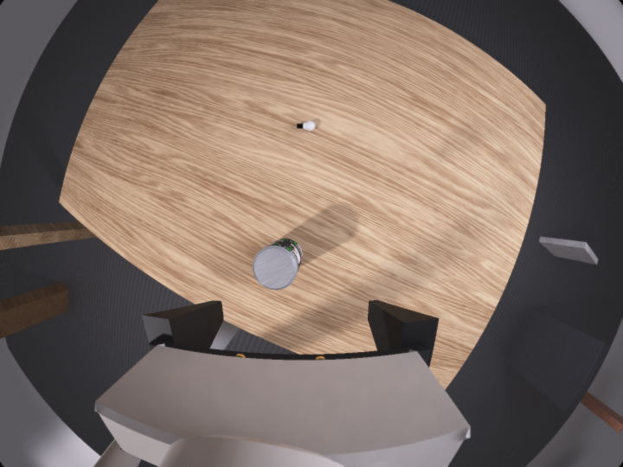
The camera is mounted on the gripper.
Question: TCP to the bulb @ (306, 125), side/vertical/depth components, in centimeters? No need to be exact. Answer in a sentence.
Answer: To touch the bulb @ (306, 125), the robot must shift its gripper 0 centimetres right, 24 centimetres up and 28 centimetres forward.

Question: I need to point straight at the spot at (288, 198). How much left/right, how much up/down, in centimeters? No need to be exact. Answer in a sentence.
Answer: The lateral and vertical move bringing the gripper in line with the spot at (288, 198) is 3 centimetres left and 10 centimetres up.

Question: What lateral and vertical jog brings the TCP onto the line toward the spot at (222, 151), in centimeters? No need to be exact. Answer in a sentence.
Answer: For the TCP to aim directly at the spot at (222, 151), the required in-plane correction is 17 centimetres left and 20 centimetres up.

Question: Which is closest to the pincers, the spot at (375, 293) or the can @ (278, 264)? Answer in a sentence.
Answer: Between the can @ (278, 264) and the spot at (375, 293), the end-of-arm tool is nearest to the can @ (278, 264).

